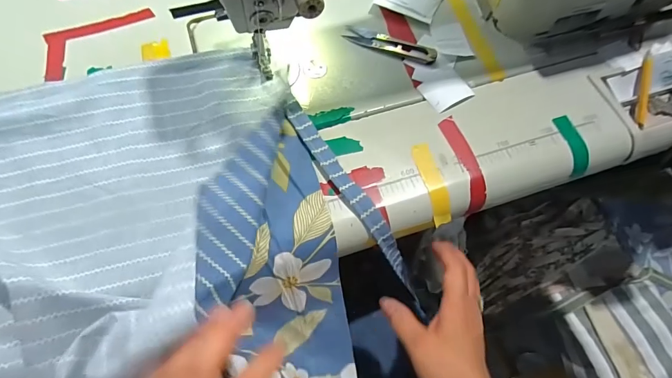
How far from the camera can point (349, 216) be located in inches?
12.78

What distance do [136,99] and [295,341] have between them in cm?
28.0

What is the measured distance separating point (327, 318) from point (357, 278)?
15.5 centimetres

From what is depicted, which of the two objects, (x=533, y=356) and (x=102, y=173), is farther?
(x=533, y=356)

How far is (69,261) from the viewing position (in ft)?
0.97

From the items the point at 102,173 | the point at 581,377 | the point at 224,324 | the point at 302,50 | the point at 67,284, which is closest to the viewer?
the point at 224,324

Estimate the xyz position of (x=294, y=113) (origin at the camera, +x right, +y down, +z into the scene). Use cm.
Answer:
(-4.0, -7.3, 36.2)

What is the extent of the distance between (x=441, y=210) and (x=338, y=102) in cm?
14.6

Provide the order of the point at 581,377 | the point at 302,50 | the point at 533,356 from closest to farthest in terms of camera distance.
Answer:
1. the point at 302,50
2. the point at 581,377
3. the point at 533,356

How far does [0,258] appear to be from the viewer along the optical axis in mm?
268

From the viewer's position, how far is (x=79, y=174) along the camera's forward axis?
0.33 meters

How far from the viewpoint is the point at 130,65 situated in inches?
15.25

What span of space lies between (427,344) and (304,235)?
141 millimetres

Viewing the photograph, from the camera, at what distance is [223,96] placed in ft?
1.20

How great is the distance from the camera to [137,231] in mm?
310

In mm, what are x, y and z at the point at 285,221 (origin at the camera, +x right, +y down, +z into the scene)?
(-43, 28, 317)

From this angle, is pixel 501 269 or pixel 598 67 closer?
pixel 598 67

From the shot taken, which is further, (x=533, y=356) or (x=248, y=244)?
(x=533, y=356)

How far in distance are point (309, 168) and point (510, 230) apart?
1.610ft

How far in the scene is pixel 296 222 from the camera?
31.8cm

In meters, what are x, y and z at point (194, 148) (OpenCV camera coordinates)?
(-0.131, -0.037, 0.345)

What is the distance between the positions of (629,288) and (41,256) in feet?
2.62

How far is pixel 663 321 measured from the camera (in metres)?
0.60
